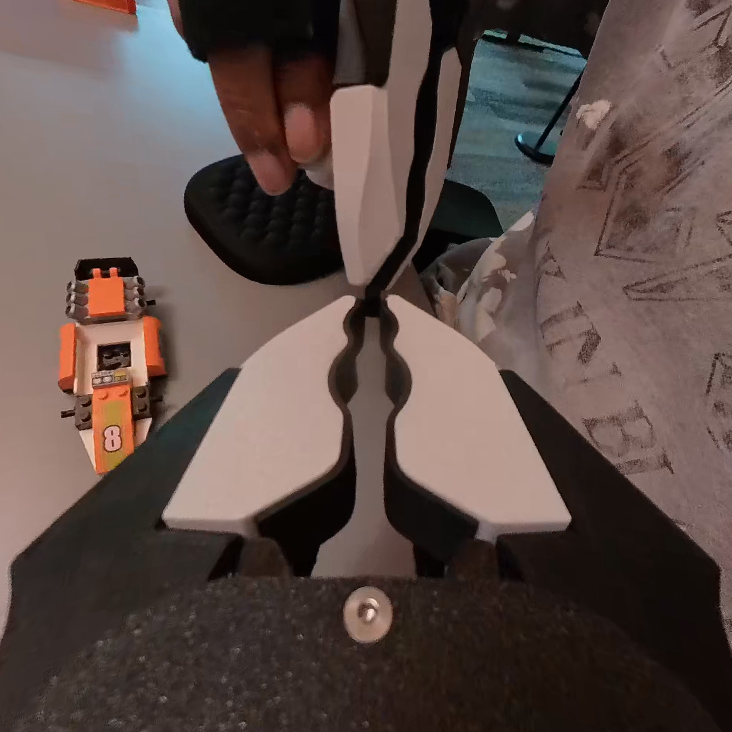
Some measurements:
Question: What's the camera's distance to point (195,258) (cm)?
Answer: 28 cm

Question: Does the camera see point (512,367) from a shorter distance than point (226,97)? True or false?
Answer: false

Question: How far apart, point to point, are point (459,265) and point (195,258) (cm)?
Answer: 23 cm

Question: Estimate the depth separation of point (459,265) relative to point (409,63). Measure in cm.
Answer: 28 cm

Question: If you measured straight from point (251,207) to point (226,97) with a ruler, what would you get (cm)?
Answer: 19 cm

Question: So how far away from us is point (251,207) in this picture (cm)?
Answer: 29 cm

